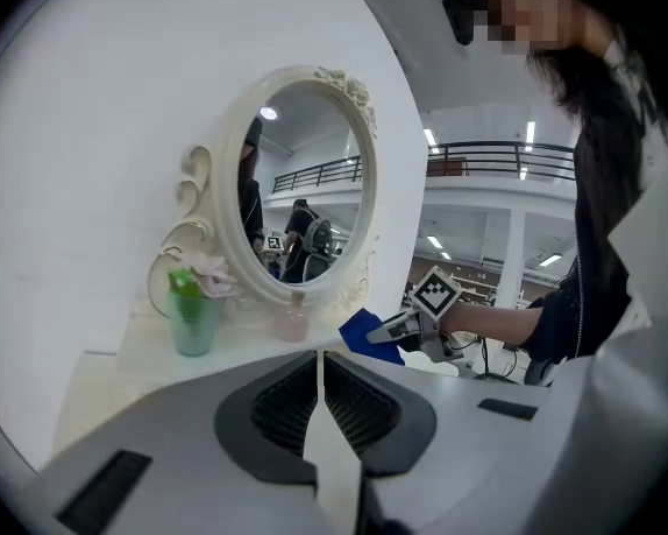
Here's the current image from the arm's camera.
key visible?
nope

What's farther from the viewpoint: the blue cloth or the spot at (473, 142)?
the spot at (473, 142)

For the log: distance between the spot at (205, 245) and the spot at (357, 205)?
50.4 cm

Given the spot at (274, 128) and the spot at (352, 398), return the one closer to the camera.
the spot at (352, 398)

